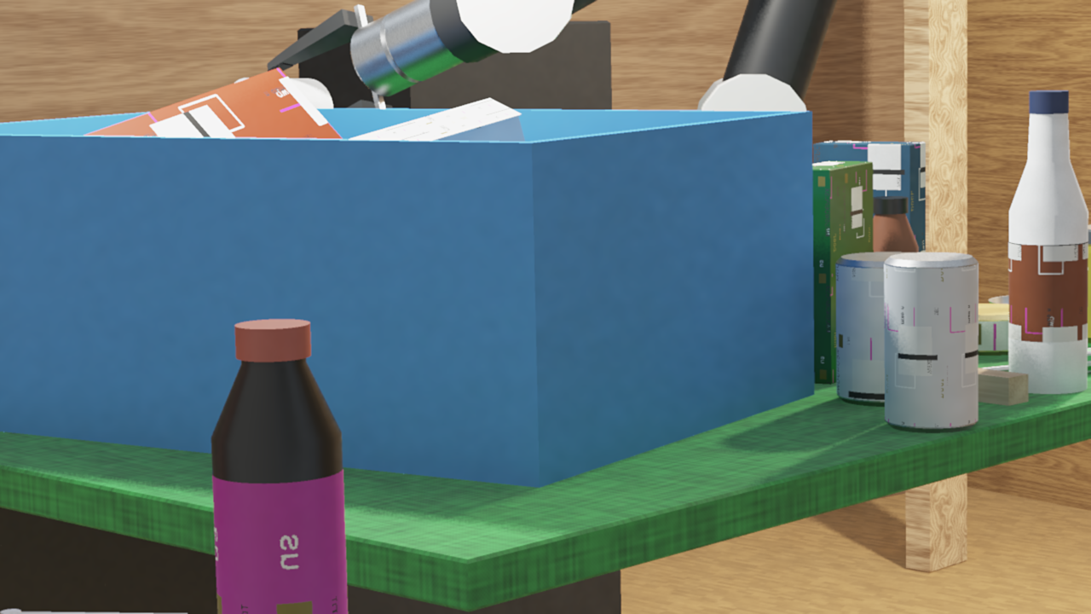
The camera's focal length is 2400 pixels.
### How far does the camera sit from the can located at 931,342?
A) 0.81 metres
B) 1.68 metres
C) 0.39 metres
B)

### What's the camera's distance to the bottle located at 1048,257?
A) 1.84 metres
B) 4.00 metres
A)

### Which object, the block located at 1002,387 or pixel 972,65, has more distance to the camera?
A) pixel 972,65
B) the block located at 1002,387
A)

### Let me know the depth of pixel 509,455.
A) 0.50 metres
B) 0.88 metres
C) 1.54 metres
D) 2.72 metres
C)

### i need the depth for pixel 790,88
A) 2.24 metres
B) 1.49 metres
A)

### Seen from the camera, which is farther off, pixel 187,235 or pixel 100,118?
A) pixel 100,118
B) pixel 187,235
A)

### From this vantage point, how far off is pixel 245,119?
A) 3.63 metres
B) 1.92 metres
B)

